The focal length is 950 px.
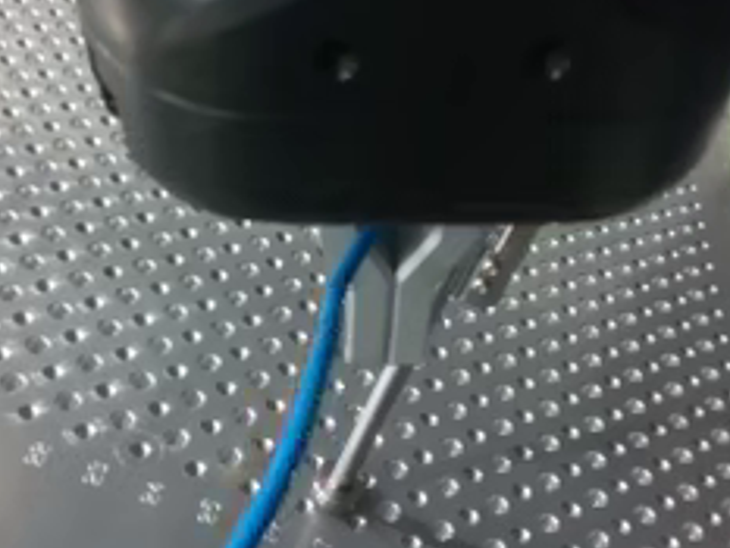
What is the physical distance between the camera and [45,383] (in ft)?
1.090

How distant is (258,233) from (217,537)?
6.33 inches

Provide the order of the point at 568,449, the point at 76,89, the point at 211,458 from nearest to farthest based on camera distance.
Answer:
1. the point at 211,458
2. the point at 568,449
3. the point at 76,89

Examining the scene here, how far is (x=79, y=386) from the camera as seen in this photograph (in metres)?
0.336

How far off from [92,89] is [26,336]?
0.175m

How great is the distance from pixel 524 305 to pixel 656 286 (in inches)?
3.48

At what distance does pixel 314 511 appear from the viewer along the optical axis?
0.328 m

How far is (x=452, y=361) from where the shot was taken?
408 mm

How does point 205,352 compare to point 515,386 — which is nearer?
point 205,352

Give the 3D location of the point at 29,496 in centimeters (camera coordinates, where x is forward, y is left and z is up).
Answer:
(29.8, 10.7, -7.1)

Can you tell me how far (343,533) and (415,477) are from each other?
0.134 feet

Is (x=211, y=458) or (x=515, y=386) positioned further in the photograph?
(x=515, y=386)

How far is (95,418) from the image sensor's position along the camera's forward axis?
328 millimetres

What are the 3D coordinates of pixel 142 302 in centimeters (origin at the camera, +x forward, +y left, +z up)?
(37.7, 8.9, -1.1)

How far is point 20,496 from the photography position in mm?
297

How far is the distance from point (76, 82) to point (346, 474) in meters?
0.263

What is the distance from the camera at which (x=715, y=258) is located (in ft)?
1.772

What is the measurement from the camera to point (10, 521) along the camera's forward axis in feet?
0.950

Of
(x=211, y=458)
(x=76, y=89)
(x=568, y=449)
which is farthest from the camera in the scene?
(x=76, y=89)

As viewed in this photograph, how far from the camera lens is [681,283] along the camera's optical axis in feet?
1.667

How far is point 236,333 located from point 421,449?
8.7 centimetres

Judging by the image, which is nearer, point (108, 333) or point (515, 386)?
point (108, 333)

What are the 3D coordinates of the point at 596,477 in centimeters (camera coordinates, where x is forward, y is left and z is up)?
(38.3, -9.2, -8.1)
